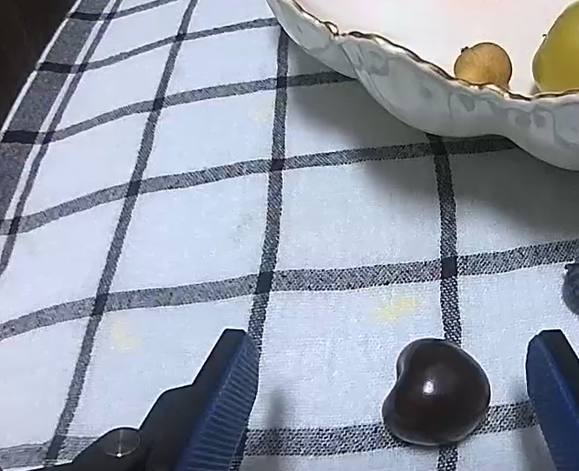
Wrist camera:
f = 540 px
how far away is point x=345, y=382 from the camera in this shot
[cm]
15.2 cm.
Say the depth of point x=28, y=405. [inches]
6.5 in.
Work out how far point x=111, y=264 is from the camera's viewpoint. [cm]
19.5 cm.
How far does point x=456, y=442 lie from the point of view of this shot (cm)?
13.4 cm.
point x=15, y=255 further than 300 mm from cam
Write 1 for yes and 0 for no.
0
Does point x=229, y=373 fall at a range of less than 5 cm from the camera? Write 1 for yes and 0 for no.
0
